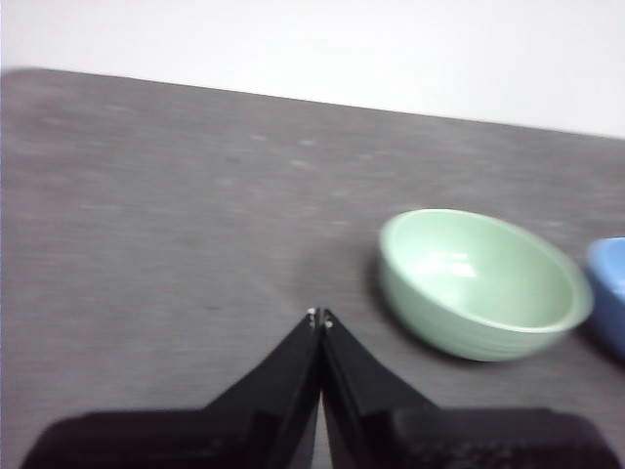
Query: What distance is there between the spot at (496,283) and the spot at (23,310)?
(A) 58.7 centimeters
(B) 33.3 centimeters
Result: B
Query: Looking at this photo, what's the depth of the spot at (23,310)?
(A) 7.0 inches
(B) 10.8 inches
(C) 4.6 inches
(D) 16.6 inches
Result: B
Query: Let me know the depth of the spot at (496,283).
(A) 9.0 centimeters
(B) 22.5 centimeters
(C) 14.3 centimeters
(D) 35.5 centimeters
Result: D
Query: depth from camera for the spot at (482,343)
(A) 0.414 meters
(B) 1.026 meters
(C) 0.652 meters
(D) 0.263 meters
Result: D
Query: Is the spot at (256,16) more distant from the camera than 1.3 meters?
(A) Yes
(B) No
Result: B
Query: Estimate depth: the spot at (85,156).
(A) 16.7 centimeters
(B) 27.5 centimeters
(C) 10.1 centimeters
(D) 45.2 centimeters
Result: D
